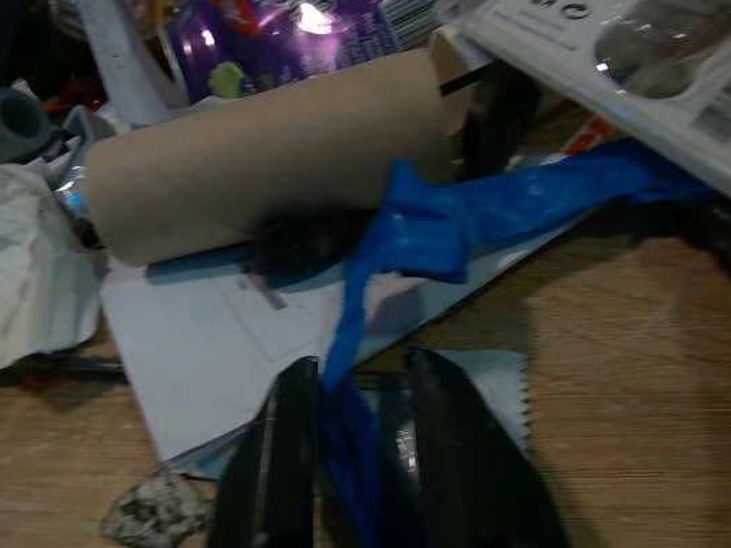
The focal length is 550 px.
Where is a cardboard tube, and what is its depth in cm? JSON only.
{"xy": [278, 156], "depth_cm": 13.1}
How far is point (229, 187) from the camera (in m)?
0.14
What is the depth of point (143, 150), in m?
0.14
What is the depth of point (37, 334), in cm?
13.4
